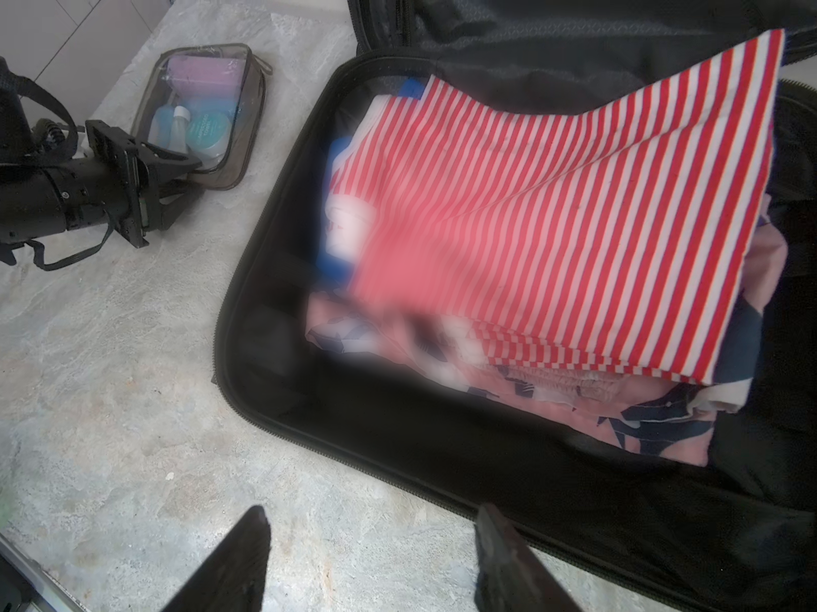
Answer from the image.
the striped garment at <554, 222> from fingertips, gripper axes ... 138 mm right, then 40 mm up, then 186 mm forward.
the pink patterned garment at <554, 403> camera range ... 264 mm.
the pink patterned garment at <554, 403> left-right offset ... 148 mm right.
